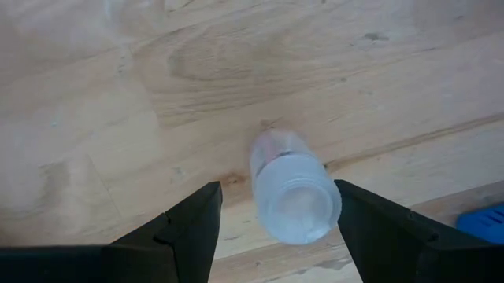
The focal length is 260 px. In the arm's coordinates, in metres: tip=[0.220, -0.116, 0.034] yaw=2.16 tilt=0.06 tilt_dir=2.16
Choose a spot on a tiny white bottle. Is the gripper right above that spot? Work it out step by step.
Tiny white bottle: pixel (293, 197)
Going straight down, the gripper lands at: (277, 188)
Offset right in the image ≈ 0.002 m
Offset up in the image ≈ 0.008 m (as if seen from straight overhead; perspective puts the point's pixel below the landing spot)
Image right, in the arm's axes = (cos(yaw), sin(yaw)) = (cos(2.16), sin(2.16)) = (-0.556, 0.831)
Image up, in the arm's axes = (-sin(yaw), cos(yaw)) = (-0.831, -0.556)
Move = offset right × image right + offset up × image up = 0.002 × (-0.556, 0.831) + 0.008 × (-0.831, -0.556) = (-0.008, -0.003) m
New position = tip + move = (0.220, -0.116) + (-0.008, -0.003) = (0.212, -0.119) m
Length of the move = √((-0.008)² + (-0.003)²) = 0.009 m
Lined up (within 0.02 m)? 0.009 < 0.02, so yes
